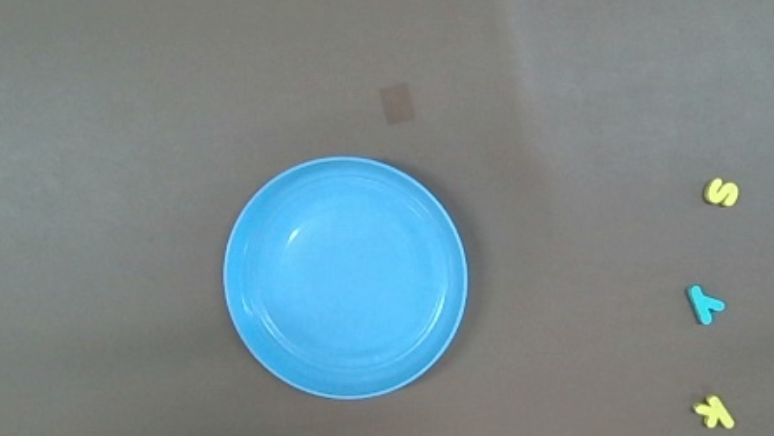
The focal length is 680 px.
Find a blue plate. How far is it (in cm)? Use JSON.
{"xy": [344, 279], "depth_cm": 56.6}
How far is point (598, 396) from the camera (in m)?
0.586
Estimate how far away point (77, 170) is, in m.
0.561
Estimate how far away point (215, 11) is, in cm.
53.9
